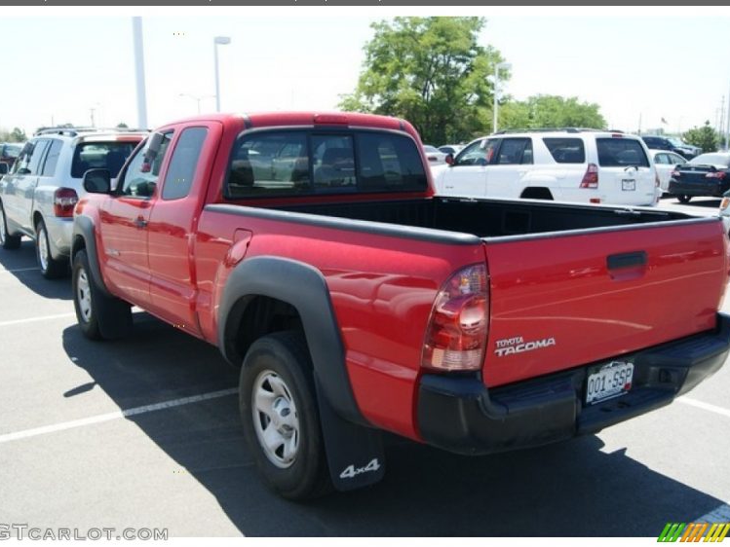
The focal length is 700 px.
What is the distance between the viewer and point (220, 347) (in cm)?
408

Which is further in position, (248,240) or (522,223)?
(522,223)

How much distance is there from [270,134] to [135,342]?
2.98 m

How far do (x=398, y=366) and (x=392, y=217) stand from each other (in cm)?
253

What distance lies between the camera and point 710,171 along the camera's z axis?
66.1 ft

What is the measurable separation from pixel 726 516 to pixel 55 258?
8.30 m

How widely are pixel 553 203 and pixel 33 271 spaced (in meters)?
8.47

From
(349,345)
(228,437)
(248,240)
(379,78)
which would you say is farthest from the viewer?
(379,78)

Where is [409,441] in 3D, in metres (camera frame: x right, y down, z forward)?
(0.28, 1.06, 4.44)

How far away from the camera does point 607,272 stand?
3137 mm

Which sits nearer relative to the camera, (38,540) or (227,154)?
(38,540)

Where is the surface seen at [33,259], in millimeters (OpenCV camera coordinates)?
(-5441, -232, 11559)

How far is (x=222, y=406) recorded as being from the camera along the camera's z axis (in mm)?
5005

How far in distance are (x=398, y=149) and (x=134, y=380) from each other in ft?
9.03

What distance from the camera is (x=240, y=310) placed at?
3903 millimetres

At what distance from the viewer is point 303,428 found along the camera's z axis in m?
3.38

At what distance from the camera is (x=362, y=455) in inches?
131

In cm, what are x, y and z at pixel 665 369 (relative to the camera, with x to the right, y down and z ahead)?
(148, 47, 345)

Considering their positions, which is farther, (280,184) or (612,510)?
(280,184)

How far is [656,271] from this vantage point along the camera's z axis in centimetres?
337

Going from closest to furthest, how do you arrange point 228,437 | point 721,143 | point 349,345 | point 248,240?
point 349,345 → point 248,240 → point 228,437 → point 721,143

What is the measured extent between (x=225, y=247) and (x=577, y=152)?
9234 mm

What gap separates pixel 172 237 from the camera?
4605 millimetres
